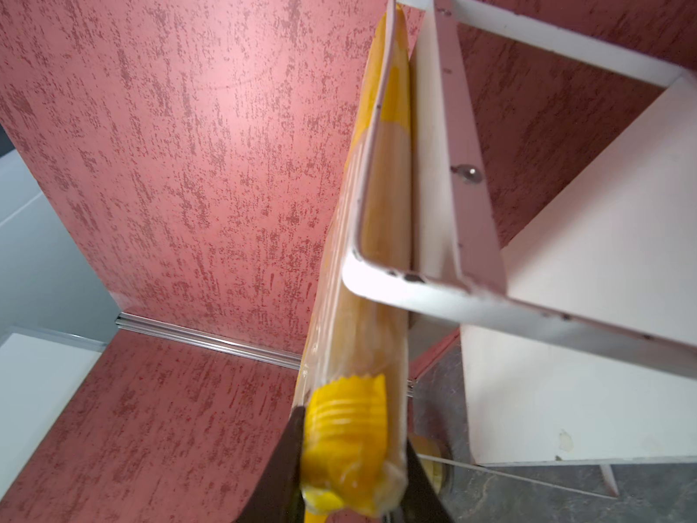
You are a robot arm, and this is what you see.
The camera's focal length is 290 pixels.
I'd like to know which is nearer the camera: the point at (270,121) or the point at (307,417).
the point at (307,417)
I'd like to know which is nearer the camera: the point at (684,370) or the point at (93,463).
the point at (684,370)
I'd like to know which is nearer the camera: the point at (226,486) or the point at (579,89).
the point at (579,89)
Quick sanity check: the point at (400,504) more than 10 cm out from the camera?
no
